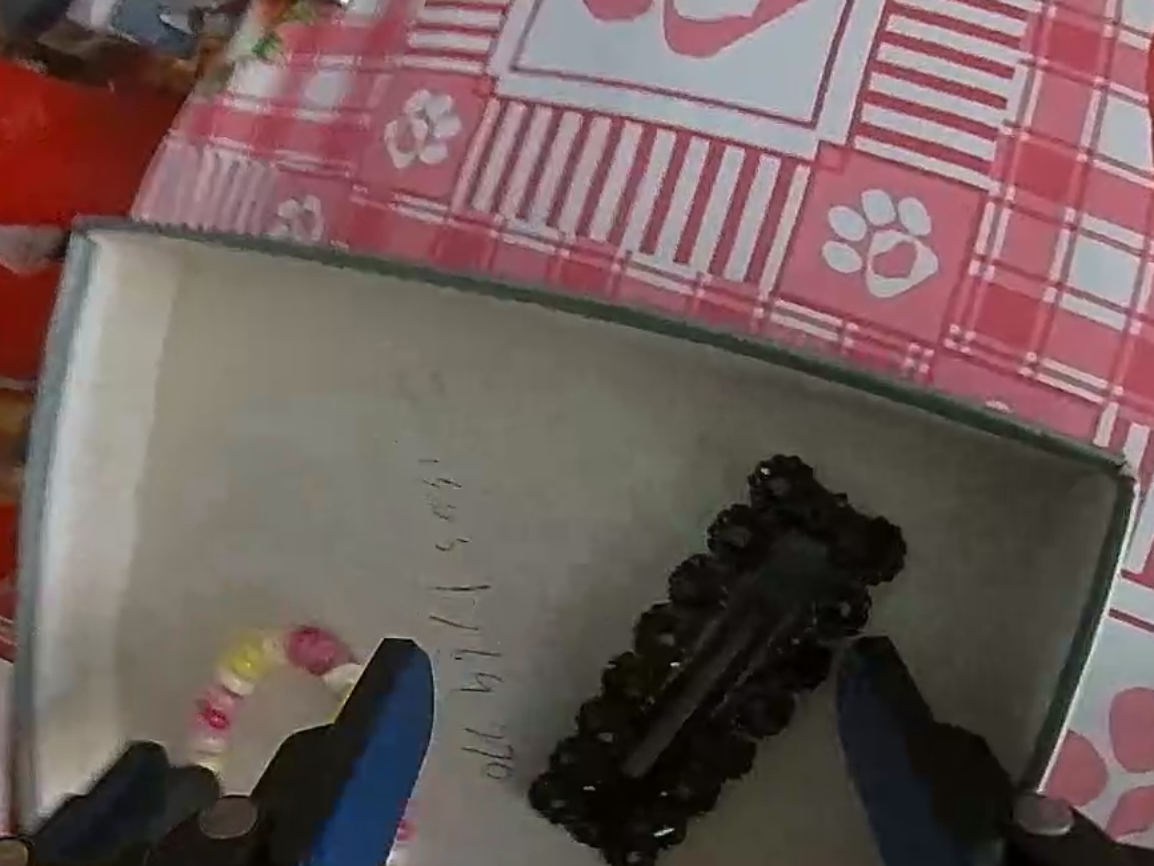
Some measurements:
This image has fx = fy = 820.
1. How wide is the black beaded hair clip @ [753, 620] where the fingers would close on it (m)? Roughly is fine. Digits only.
0.03
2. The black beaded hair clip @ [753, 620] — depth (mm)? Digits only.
127
